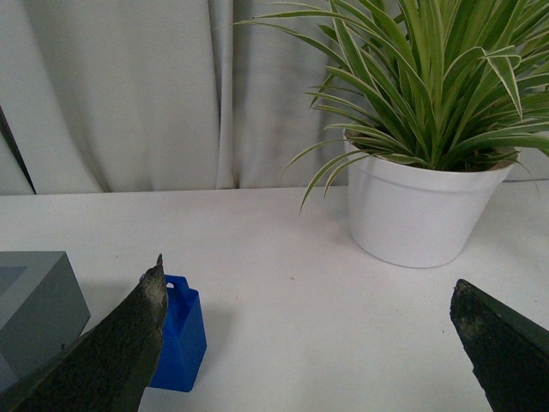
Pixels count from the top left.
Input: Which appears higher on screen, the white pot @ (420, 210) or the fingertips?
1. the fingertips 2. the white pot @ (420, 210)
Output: 2
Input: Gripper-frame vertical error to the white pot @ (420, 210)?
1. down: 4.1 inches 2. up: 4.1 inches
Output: 1
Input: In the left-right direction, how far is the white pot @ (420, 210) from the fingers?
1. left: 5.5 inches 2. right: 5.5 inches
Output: 2
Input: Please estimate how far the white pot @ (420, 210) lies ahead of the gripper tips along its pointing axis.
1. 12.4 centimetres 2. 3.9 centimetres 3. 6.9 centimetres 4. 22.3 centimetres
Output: 4
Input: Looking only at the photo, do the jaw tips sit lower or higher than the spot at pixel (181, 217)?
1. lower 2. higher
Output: 1
